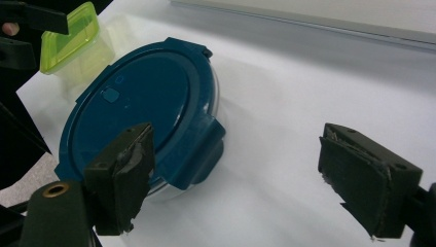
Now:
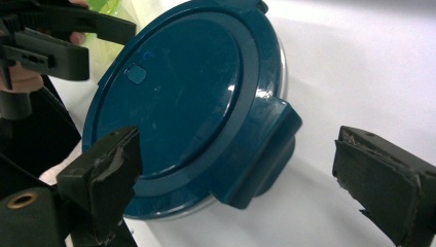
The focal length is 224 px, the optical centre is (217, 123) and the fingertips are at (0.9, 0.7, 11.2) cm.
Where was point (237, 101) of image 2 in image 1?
[183, 116]
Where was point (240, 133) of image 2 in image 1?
[184, 137]
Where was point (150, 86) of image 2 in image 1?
[122, 105]
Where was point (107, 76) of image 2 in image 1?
[85, 95]
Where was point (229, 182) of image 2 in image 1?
[174, 168]
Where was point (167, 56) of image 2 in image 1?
[136, 82]
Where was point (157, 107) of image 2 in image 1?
[127, 120]
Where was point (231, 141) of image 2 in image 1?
[178, 143]
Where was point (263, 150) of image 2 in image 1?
[199, 147]
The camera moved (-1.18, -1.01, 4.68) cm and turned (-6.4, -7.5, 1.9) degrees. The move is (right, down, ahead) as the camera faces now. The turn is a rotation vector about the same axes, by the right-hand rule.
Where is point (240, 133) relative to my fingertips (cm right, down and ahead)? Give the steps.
Same point in image 1: (184, 137)
Lens distortion: small
With the camera's turn undone = (184, 137) rotated by (6.4, 7.5, -1.9) degrees = (214, 112)
Parallax in x = 214 - 240 = -26 px
Pixels from centre = 214 - 217 = -3 px
Depth = (focal length × move right - pixels from centre × move ahead) / parallax = (224 × (-1.18) - (-3) × 4.68) / (-26) = (-264.32 - (-14.04)) / (-26) = -250.28 / (-26) = 9.6 cm
Right of the camera = (x - centre x) × depth / focal length = (240 - 217) × 9.6 / 224 = 1.0 cm
Down from the camera = (y - centre y) × depth / focal length = (133 - 123) × 9.6 / 224 = 0.4 cm
Offset = (right, down, depth) - fingertips = (1.0, 0.4, 9.6) - (0.9, 0.7, 11.2) = (0.1, -0.3, -1.6) cm
Between the fingers? yes
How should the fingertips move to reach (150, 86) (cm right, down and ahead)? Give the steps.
Same point in image 1: (122, 105)
Lens distortion: small
With the camera's turn undone = (122, 105) rotated by (6.4, 7.5, -1.9) degrees = (153, 83)
Parallax in x = 153 - 150 = 3 px, too small to triangulate
Estimated depth ≈ 14.1 cm
Right of the camera = (x - centre x) × depth / focal length = (150 - 217) × 14.1 / 224 = -4.2 cm
Down from the camera = (y - centre y) × depth / focal length = (86 - 123) × 14.1 / 224 = -2.3 cm
Offset = (right, down, depth) - fingertips = (-4.2, -2.3, 14.1) - (0.9, 0.7, 11.2) = (-5.1, -3.0, 2.9) cm
Between the fingers? no
